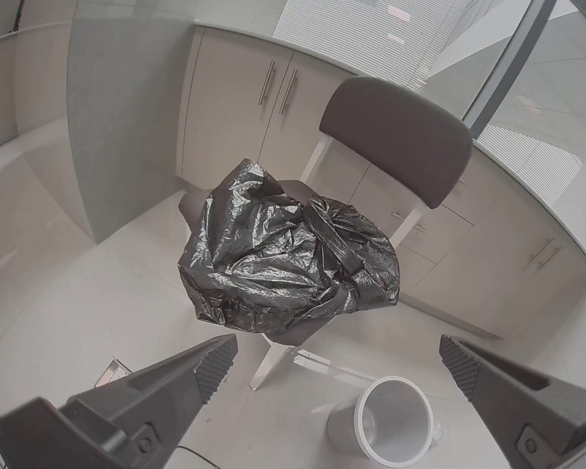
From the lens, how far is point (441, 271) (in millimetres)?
766

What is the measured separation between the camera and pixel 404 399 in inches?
18.77

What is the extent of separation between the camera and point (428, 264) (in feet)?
2.54

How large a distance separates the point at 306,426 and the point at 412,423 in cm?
31.1

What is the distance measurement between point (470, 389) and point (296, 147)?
2.481ft

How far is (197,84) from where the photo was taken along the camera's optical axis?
0.71m

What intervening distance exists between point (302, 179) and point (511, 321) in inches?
50.92

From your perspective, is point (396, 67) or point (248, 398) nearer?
point (248, 398)

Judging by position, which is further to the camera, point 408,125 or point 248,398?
point 248,398

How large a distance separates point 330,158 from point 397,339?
81.9 cm

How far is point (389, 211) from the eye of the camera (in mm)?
719

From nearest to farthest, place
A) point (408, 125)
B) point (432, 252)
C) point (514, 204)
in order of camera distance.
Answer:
point (408, 125) → point (514, 204) → point (432, 252)

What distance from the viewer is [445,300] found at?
0.83 m

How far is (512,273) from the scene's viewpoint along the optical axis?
62.6 centimetres

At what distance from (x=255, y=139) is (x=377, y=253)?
584 mm

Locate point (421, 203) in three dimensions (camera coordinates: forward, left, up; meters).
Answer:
(0.451, -0.302, 0.074)

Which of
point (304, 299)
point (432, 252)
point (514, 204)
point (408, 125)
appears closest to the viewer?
point (304, 299)

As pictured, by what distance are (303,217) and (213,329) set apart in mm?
513

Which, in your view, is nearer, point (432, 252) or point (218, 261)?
point (218, 261)

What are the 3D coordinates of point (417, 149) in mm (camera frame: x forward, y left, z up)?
(412, -272, 192)

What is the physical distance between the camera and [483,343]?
919 millimetres

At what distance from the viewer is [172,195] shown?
3.501 ft

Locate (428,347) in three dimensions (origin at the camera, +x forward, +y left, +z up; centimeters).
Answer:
(83.8, -62.9, -55.3)
